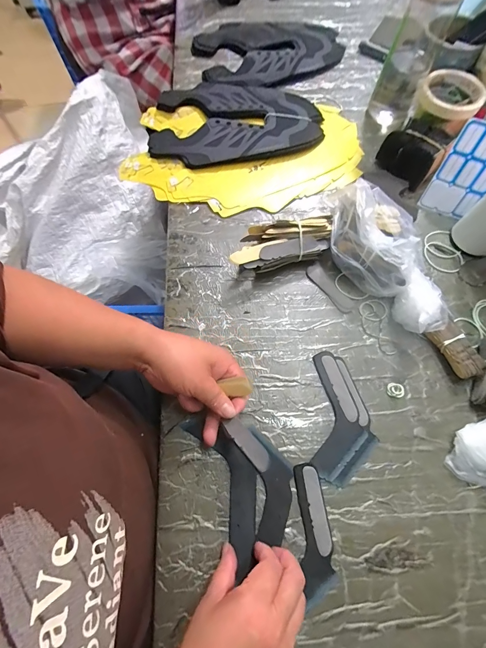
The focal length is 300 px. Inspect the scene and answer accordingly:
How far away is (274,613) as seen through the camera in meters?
0.240

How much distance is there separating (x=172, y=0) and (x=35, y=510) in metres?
1.019

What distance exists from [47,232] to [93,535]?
640 mm

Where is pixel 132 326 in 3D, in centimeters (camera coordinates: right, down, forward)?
(-11.3, 0.2, 31.1)

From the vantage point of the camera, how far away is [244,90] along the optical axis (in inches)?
21.52

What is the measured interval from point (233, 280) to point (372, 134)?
378mm

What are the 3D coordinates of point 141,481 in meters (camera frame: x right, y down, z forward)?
(-0.114, 0.178, 0.343)

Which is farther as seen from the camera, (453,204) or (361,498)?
(453,204)

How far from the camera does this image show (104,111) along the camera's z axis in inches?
25.31

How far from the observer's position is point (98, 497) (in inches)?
8.75

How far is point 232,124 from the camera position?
512 mm

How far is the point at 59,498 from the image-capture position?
19.9 cm

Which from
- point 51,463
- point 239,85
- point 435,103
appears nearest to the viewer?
point 51,463

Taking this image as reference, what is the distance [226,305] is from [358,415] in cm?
21.6

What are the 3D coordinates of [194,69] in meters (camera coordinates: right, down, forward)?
(-0.095, -0.496, 0.591)

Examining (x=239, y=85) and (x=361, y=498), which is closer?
(x=361, y=498)

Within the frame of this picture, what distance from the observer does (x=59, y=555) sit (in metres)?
0.192

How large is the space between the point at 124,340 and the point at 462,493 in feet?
1.307

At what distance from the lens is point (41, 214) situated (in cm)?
63.2

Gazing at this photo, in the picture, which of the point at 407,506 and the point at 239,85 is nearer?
the point at 407,506

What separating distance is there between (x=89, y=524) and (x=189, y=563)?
150mm

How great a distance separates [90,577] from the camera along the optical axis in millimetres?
205

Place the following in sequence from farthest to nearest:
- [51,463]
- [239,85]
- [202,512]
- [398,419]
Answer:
[239,85], [398,419], [202,512], [51,463]
